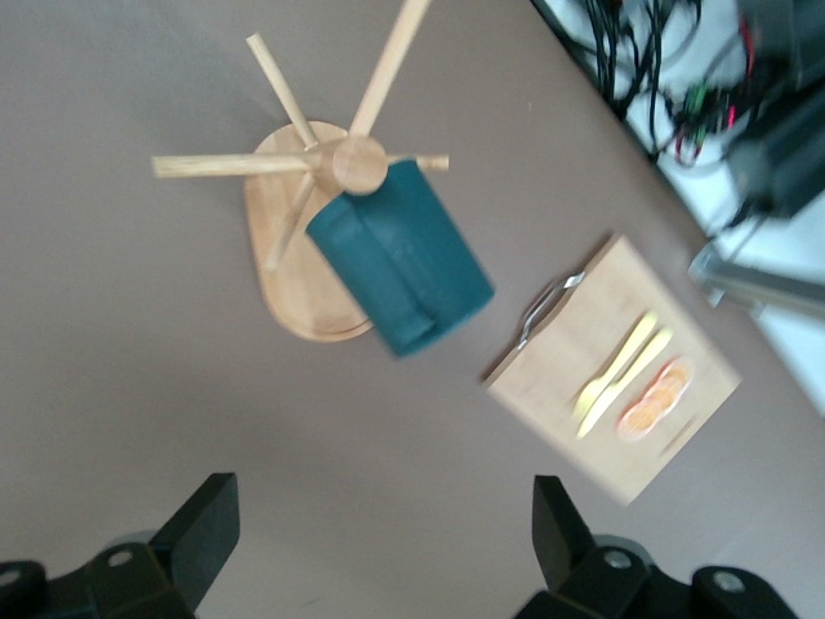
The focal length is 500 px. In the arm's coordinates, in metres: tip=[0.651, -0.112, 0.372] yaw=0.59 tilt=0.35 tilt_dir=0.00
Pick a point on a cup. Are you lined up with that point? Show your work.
Cup: pixel (402, 265)
Spot straight below the gripper: (298, 281)
Error right in the image ≈ 0.038 m
Error up in the image ≈ 0.058 m
Image right, in the arm's axes = (cos(yaw), sin(yaw)) = (cos(0.59), sin(0.59)) = (0.831, 0.556)
Image up, in the arm's axes = (-sin(yaw), cos(yaw)) = (-0.556, 0.831)
Move = error right × image right + error up × image up = 0.038 × (0.831, 0.556) + 0.058 × (-0.556, 0.831) = (-0.001, 0.069) m
Target = tip + move = (0.651, -0.112) + (-0.001, 0.069) = (0.650, -0.043) m
Distance to move = √((-0.001)² + 0.069²) = 0.069 m
Lined up (within 0.02 m)? 0.069 ≥ 0.02, so no
